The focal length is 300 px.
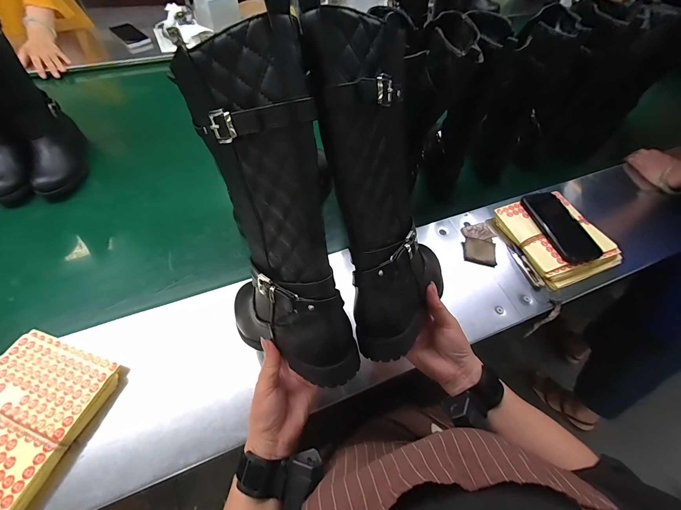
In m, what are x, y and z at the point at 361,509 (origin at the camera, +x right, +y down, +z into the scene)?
(0.016, 0.194, 0.226)

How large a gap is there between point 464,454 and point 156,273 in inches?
22.06

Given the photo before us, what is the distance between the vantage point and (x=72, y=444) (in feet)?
1.257

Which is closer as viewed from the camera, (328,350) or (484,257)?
(328,350)

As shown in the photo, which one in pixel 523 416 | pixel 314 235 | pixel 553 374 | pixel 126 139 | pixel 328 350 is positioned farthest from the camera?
pixel 553 374

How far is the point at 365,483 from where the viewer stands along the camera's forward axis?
9.90 inches

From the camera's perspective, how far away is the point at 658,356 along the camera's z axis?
1034 millimetres

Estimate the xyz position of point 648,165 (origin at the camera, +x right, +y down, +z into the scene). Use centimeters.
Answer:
(78.8, -22.8, 76.1)

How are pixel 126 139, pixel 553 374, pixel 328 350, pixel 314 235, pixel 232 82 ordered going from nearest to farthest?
pixel 232 82 → pixel 314 235 → pixel 328 350 → pixel 126 139 → pixel 553 374

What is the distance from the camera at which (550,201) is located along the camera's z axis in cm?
62.0

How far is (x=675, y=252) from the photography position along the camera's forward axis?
784mm

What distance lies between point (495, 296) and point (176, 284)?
1.906 feet

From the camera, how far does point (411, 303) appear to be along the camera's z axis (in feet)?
1.075

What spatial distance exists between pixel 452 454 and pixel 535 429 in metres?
0.180

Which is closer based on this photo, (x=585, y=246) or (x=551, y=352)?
(x=585, y=246)

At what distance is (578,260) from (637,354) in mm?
887

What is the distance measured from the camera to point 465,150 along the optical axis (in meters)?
0.629

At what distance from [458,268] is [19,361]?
70.1 centimetres

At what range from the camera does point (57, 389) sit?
397mm

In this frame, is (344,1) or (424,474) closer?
(424,474)

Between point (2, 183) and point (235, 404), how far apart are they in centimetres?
65.5

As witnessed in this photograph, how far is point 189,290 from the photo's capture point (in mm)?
543

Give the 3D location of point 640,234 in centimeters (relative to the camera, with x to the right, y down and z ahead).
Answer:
(85.4, -5.8, 84.8)
